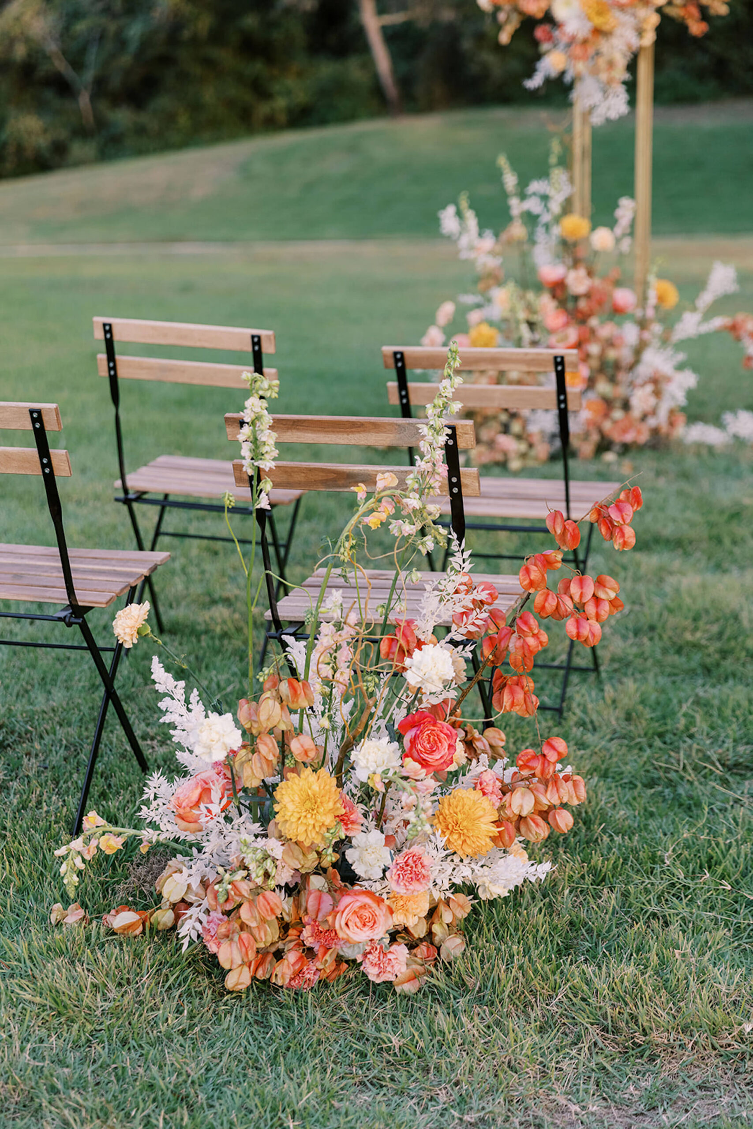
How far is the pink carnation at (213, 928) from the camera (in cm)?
214.6
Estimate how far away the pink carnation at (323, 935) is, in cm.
210.2
